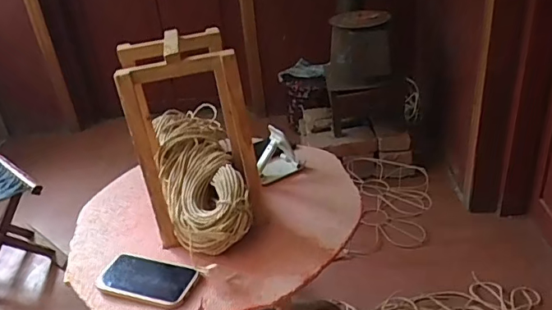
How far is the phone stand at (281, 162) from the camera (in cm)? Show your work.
Edge pixels: (268, 125), (290, 174)
Actual size ≈ 11.6 cm
Size in pixels = sqrt((290 - 268)^2 + (174 - 125)^2) = 54 px
Focal length ≈ 480 px
Depth = focal length * actual size / size in pixels = 480 * 11.6 / 54 = 103.1 cm
